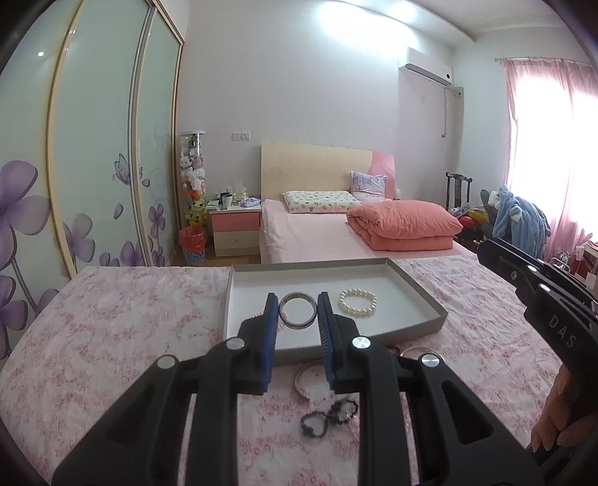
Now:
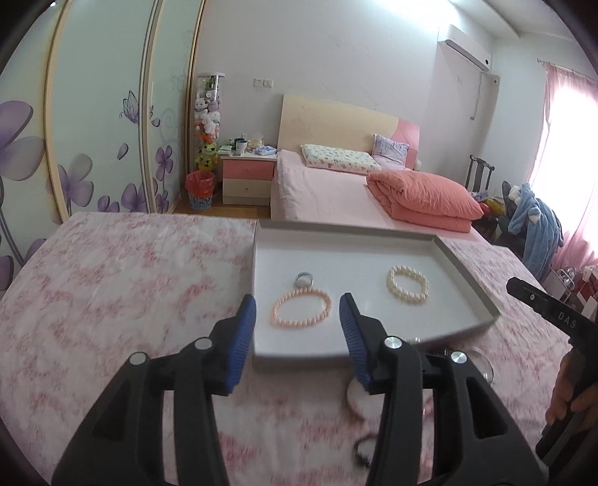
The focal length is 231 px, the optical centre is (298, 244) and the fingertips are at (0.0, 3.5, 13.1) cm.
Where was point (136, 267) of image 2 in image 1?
[143, 305]
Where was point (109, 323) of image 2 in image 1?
[125, 343]
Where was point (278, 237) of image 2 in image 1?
[249, 277]
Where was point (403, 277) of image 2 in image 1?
[354, 297]
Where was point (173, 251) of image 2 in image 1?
[170, 293]
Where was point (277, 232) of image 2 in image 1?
[248, 273]
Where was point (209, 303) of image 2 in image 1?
[198, 326]
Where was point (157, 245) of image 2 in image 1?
[158, 290]
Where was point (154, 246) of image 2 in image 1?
[156, 290]
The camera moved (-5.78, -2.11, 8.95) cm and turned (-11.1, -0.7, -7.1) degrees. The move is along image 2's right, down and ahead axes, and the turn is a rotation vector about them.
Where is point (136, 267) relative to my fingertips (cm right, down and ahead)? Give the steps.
Same point in image 1: (143, 305)
Lens distortion: too large to triangulate
Depth by eye ≈ 24.6 cm
Right of the camera ≈ -21.3 cm
Down from the camera ≈ 3.0 cm
From the fingertips = (right, down, depth) − fingertips = (-21.3, 3.0, 24.6) − (0.0, 3.5, 13.1) = (-21.3, -0.5, 11.5) cm
Would the fingertips close on that exact spot? no
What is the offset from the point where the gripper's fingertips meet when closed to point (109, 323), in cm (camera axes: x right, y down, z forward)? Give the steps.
Same point in image 1: (125, 343)
Lens distortion: too large to triangulate
Depth by eye ≈ 17.0 cm
Right of the camera ≈ -19.9 cm
Down from the camera ≈ 8.3 cm
From the fingertips = (right, down, depth) − fingertips = (-19.9, 8.3, 17.0) − (0.0, 3.5, 13.1) = (-19.9, 4.8, 3.9) cm
Would the fingertips close on that exact spot? no
